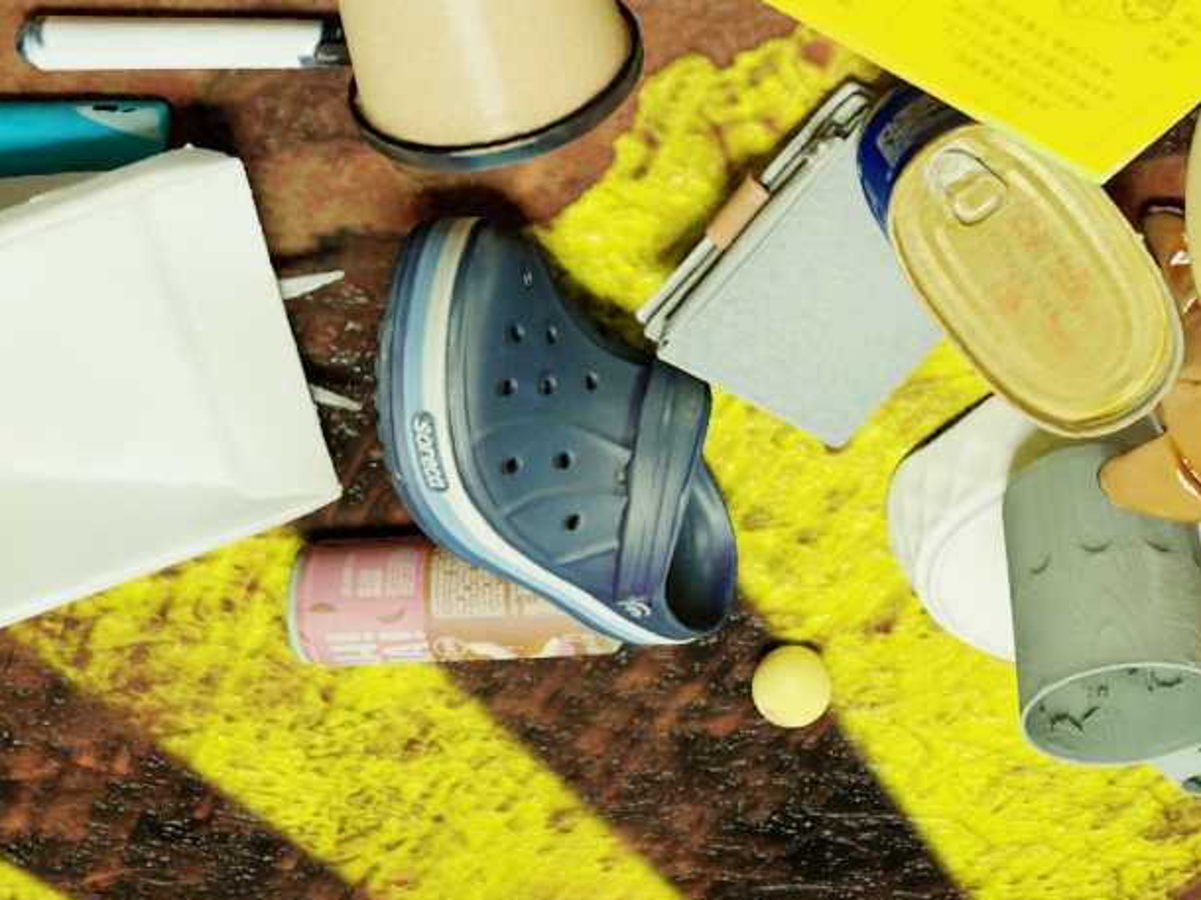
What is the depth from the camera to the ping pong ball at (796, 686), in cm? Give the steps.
Edges: (791, 644), (791, 728)
Actual size parallel to the image plane ~ 4.3 cm
Apparent size = 728 - 644 = 84 px
Focal length ~ 1810 px
Depth = focal length * actual size / apparent size = 1810 * 4.3 / 84 = 92.7 cm
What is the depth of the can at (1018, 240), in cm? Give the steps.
Edges: (885, 96), (1149, 414)
Actual size parallel to the image plane ~ 14.5 cm
Apparent size = sqrt((1149 - 885)**2 + (414 - 96)**2) = 413 px
Depth = focal length * actual size / apparent size = 1810 * 14.5 / 413 = 63.5 cm
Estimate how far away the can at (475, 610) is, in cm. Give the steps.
Edges: (289, 641), (619, 641)
Actual size parallel to the image plane ~ 15.1 cm
Apparent size = 619 - 289 = 330 px
Depth = focal length * actual size / apparent size = 1810 * 15.1 / 330 = 82.8 cm
